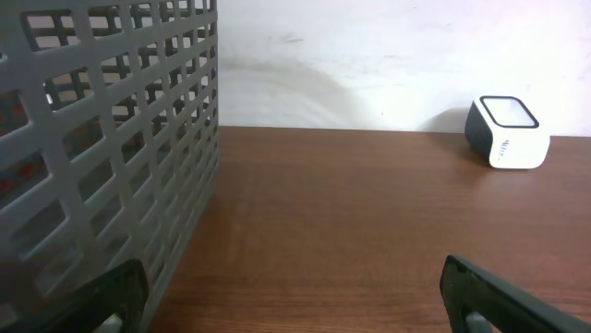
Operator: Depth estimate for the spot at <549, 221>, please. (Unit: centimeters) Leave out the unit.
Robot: 37.7
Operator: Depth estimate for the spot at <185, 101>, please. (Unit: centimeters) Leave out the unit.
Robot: 25.9
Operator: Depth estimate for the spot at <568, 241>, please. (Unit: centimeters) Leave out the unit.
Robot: 34.7
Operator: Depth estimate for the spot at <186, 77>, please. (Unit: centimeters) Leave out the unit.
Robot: 25.2
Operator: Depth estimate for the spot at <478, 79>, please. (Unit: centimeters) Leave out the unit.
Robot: 57.2
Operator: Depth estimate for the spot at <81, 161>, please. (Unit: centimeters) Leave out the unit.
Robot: 13.7
